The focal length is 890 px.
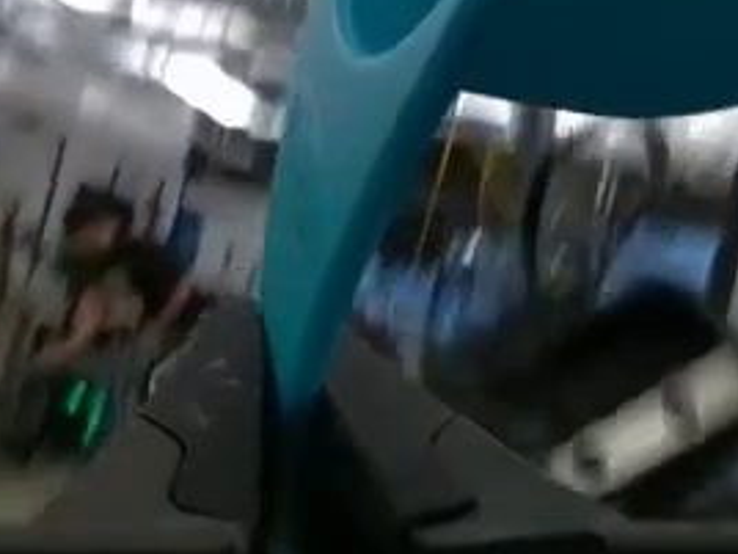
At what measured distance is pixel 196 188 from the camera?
4.92 meters

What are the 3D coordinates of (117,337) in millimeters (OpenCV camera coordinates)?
(-1345, 331, 4649)

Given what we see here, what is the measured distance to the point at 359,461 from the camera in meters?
0.07

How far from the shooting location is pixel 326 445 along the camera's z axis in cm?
8.1

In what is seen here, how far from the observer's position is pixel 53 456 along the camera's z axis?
4.52 m

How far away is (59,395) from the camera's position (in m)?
4.53

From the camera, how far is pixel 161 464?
0.219 feet

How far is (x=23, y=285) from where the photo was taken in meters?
4.56

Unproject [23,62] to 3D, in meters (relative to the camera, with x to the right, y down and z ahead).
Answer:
(-1.941, -1.206, 4.707)

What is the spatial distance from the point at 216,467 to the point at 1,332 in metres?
4.86

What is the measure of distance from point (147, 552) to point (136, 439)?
0.122 feet

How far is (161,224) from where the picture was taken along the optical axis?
481.2 cm

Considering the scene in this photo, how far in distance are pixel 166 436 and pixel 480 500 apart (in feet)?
0.08

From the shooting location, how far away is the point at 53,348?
4552 mm

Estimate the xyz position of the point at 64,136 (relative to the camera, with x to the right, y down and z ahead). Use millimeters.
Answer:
(-1701, -780, 4758)
